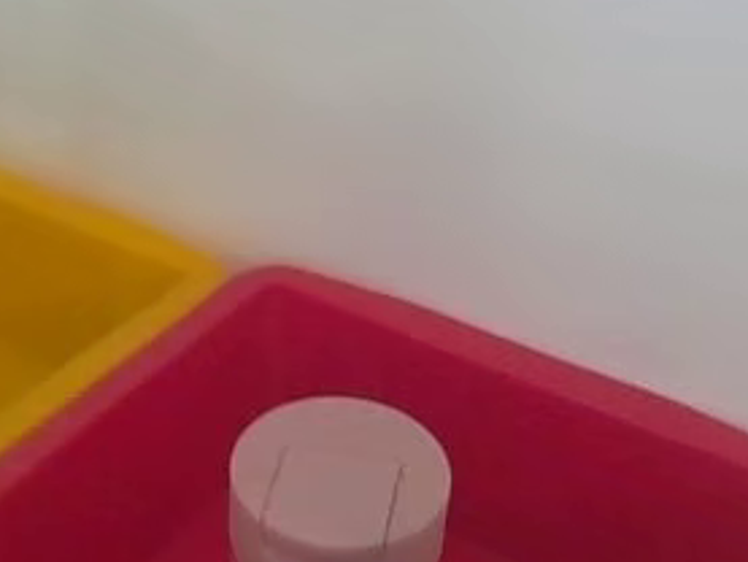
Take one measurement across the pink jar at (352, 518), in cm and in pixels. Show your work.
True span ≈ 4.7 cm
Endpoints: (227, 523), (446, 515)
Span in the image = √((446 − 227)² + (523 − 515)²) = 219 px
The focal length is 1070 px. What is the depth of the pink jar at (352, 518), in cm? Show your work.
Distance = focal length × true span / span in the image = 1070 × 4.7 / 219 = 23.0 cm
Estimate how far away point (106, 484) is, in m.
0.282
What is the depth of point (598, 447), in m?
0.277
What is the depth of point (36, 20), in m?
0.348
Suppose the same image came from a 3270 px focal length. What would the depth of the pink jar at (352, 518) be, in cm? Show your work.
Distance = focal length × true span / span in the image = 3270 × 4.7 / 219 = 70.2 cm
